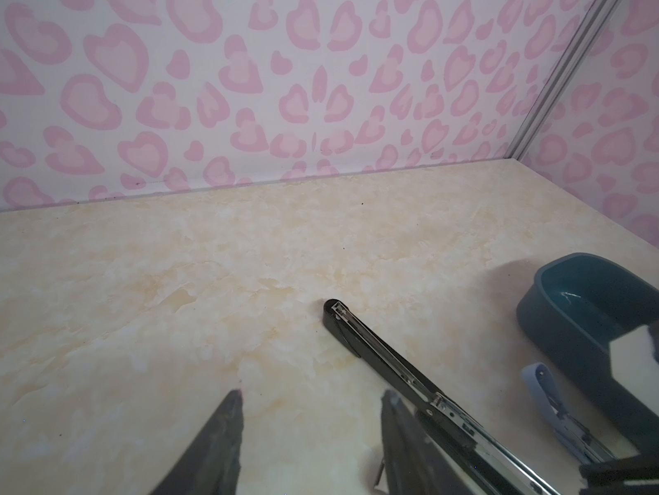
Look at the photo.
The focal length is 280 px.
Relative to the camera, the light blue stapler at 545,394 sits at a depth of 30 centimetres.
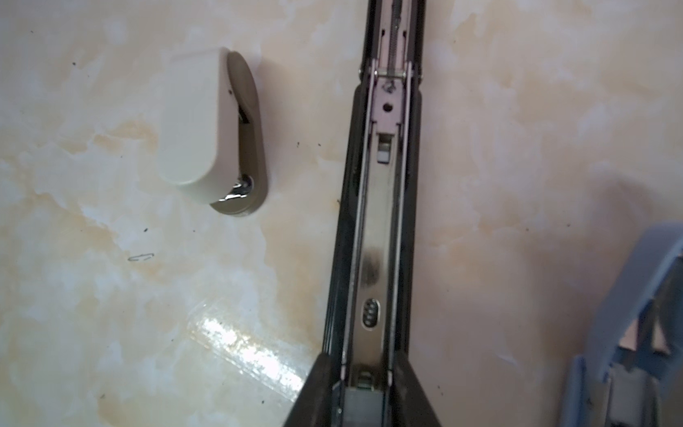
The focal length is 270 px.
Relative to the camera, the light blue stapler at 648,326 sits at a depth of 9 centimetres.
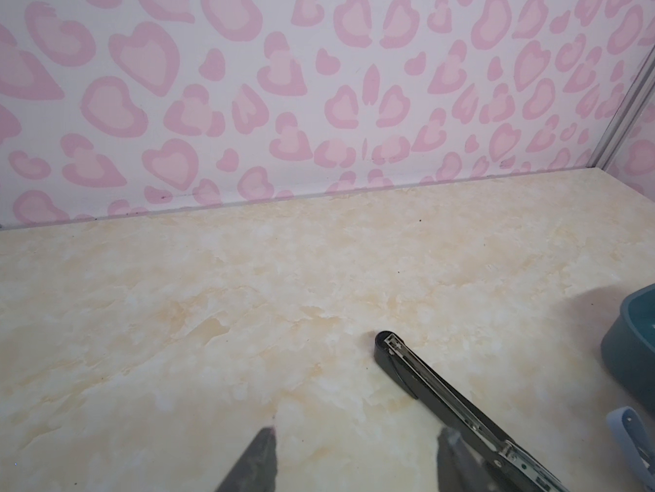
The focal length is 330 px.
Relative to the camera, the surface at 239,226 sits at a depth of 50 centimetres.
